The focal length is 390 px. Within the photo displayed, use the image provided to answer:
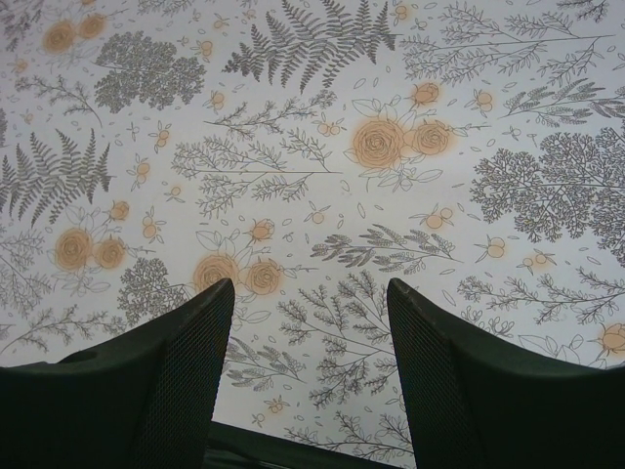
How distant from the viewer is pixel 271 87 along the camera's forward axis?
0.34 meters

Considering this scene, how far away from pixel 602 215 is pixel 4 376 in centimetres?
32.6

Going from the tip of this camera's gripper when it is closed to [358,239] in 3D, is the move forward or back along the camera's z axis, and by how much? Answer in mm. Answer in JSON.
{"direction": "forward", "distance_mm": 148}

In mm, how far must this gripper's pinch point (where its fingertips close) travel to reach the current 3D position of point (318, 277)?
149

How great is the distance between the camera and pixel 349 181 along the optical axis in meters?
0.31

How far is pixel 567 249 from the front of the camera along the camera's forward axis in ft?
0.87

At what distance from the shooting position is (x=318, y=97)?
32.8 centimetres

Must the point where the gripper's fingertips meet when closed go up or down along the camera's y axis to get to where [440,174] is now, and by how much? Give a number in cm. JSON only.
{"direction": "up", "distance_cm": 6.9}

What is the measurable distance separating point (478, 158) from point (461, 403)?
252mm

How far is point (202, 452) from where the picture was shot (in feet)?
0.37

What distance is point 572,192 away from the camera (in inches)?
10.69

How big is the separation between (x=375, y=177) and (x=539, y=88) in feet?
0.46

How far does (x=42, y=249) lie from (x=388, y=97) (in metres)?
0.34

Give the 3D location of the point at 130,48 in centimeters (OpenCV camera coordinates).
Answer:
(-18.4, -19.2, 38.3)

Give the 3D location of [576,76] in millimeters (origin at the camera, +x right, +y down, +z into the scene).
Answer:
(199, -123, 287)

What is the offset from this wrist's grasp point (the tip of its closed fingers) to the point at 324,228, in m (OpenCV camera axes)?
(0.011, -0.028, 0.155)

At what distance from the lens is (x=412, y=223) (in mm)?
291

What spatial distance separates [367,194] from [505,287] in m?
0.12

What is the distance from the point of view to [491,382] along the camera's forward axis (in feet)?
0.21

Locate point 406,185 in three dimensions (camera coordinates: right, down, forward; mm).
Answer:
(73, -42, 298)

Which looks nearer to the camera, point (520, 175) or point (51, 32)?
point (520, 175)

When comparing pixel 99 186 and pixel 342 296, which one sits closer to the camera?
pixel 342 296

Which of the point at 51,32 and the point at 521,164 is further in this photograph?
the point at 51,32

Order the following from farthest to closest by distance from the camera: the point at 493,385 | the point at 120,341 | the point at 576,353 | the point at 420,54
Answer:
the point at 420,54, the point at 576,353, the point at 120,341, the point at 493,385

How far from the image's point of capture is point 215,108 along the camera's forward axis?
34.8 cm

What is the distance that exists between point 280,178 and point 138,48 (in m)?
0.21

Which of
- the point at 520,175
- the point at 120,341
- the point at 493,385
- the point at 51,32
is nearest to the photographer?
the point at 493,385
